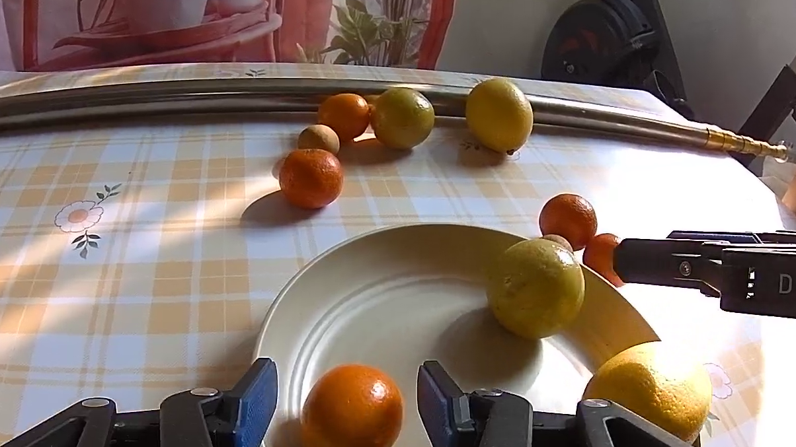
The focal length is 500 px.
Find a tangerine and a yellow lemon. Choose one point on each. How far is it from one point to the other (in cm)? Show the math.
Tangerine: pixel (352, 412), depth ≈ 15.7 cm
Yellow lemon: pixel (652, 379), depth ≈ 15.7 cm
Difference in the image plane ≈ 11.4 cm
Depth difference = 15.7 − 15.7 = 0.0 cm
Distance = √(difference in the image plane² + depth difference²) = √(11.4² + 0.0²) = 11.4 cm
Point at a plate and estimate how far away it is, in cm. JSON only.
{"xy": [395, 300], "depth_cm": 23.7}
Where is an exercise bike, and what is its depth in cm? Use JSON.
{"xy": [612, 40], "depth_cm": 109.8}
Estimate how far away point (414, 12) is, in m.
0.957
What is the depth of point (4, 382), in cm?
17.7
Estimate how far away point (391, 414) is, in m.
0.162
